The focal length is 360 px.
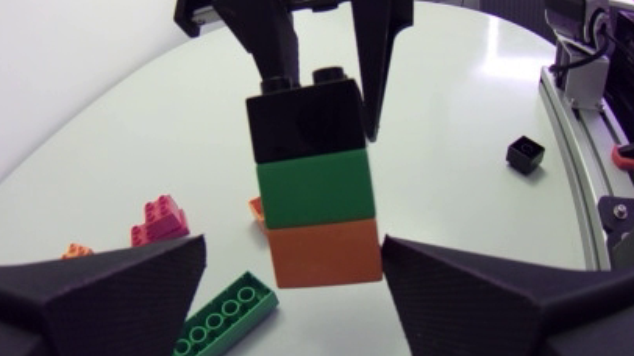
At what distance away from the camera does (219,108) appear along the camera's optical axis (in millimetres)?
536

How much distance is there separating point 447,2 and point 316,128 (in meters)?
1.147

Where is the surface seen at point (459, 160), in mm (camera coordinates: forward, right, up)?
(359, 153, 17)

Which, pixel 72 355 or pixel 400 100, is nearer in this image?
pixel 72 355

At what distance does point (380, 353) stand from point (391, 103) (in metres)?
0.334

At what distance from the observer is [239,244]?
0.319m

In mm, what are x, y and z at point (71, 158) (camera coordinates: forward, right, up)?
(500, -417, 26)

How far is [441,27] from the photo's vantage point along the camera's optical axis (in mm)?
678

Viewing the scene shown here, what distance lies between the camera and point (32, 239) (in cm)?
35.5

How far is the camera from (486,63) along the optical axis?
522mm

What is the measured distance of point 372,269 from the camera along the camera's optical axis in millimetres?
116

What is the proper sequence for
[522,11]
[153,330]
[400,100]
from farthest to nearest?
[522,11], [400,100], [153,330]

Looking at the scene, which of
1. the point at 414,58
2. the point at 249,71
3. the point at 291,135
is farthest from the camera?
the point at 249,71

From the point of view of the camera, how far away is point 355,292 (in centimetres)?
26.4

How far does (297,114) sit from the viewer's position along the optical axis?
9.9 cm

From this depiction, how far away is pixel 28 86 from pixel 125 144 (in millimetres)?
317

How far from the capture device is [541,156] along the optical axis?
31.6 cm

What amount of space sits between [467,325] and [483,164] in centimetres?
31.3

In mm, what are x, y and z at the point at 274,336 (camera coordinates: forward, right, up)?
(244, -30, -118)

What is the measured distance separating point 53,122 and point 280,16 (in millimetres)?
709

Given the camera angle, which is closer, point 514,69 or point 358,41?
point 358,41

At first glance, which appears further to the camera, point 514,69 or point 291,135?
point 514,69

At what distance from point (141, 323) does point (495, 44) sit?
69.3 cm
